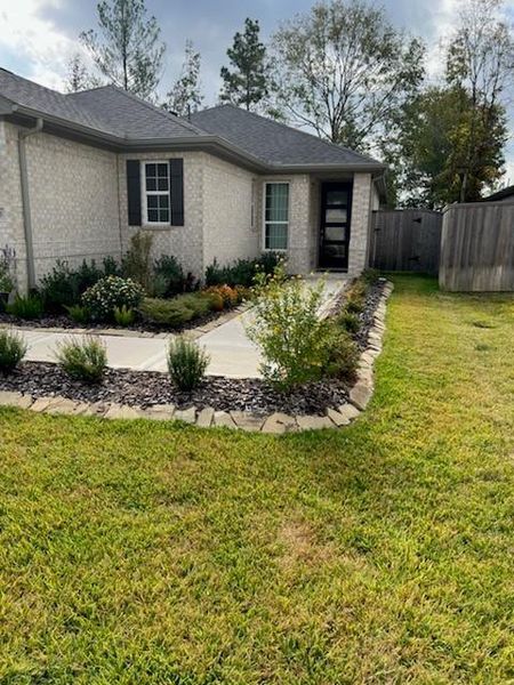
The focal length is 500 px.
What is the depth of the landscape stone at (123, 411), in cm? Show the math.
Opposite edges: (105, 413), (141, 415)
Real size ≈ 30.9 cm
Apparent size = √((141 - 105)² + (415 - 413)²) = 36 px
Distance = focal length × real size / apparent size = 500 × 30.9 / 36 = 429.2 cm
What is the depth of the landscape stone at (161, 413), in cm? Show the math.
Opposite edges: (144, 412), (174, 412)
Real size ≈ 25.8 cm
Apparent size = 174 - 144 = 30 px
Distance = focal length × real size / apparent size = 500 × 25.8 / 30 = 430.0 cm
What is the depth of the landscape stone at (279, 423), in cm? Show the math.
Opposite edges: (262, 425), (296, 427)
Real size ≈ 28.6 cm
Apparent size = √((296 - 262)² + (427 - 425)²) = 34 px
Distance = focal length × real size / apparent size = 500 × 28.6 / 34 = 420.6 cm
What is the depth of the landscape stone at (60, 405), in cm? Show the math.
Opposite edges: (48, 406), (73, 411)
Real size ≈ 23.3 cm
Apparent size = √((73 - 48)² + (411 - 406)²) = 25 px
Distance = focal length × real size / apparent size = 500 × 23.3 / 25 = 466.0 cm
